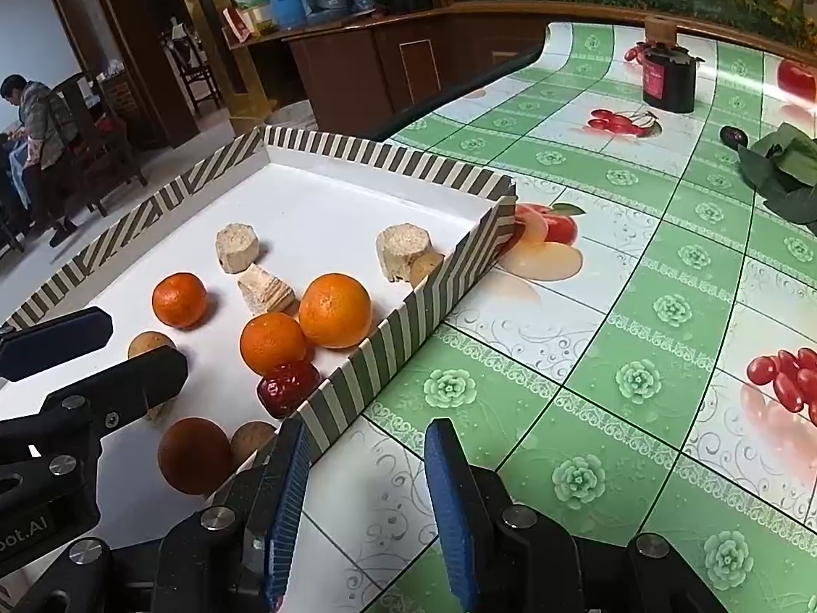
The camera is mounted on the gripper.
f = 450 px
Can you tell whether the orange at (333, 306) is broader than 10 mm? Yes
Compute the depth of the orange at (333, 306) in camera coordinates. Its depth is about 193 mm.
Give me the depth of the brown fruit at (193, 447). That's 160 mm.
